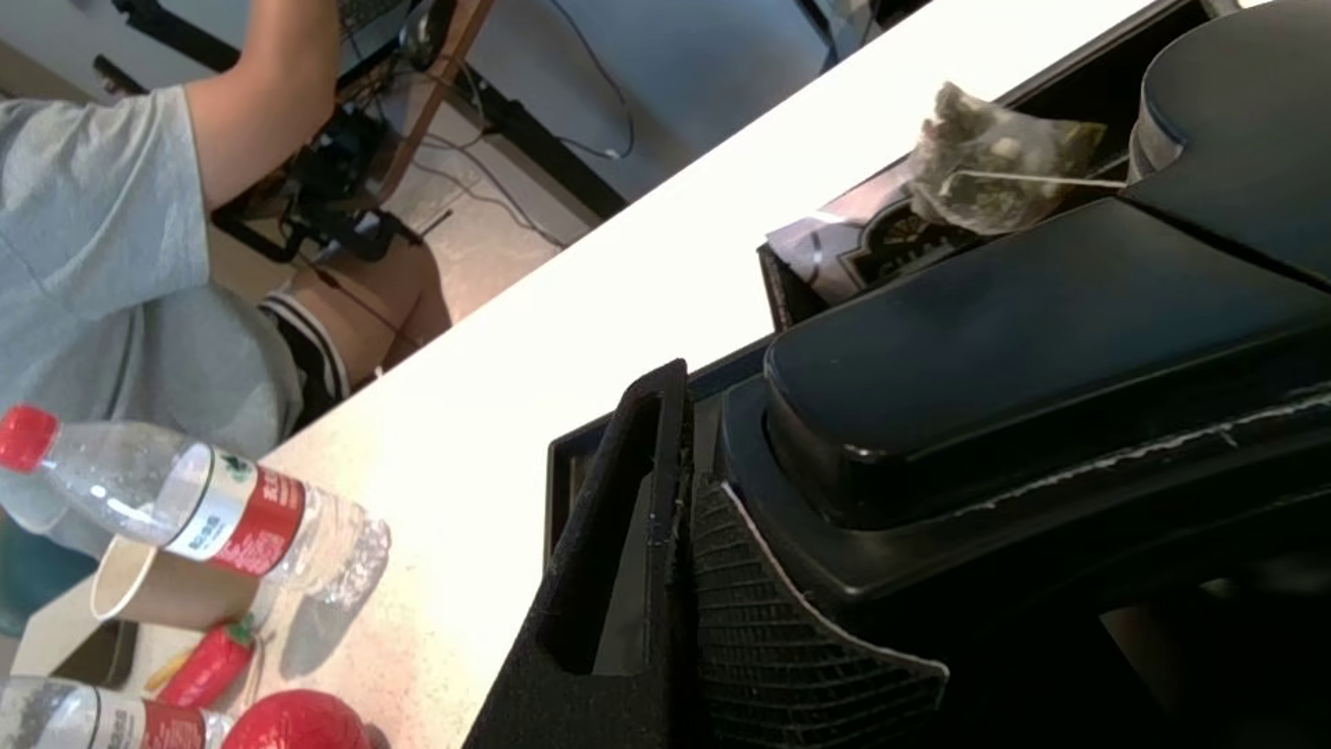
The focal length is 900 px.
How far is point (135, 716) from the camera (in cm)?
48.0
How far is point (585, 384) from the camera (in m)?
0.53
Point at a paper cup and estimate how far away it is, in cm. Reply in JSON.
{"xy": [155, 591], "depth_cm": 58.0}
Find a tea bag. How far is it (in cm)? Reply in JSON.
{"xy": [1000, 162], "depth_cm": 26.5}
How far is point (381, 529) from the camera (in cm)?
58.4
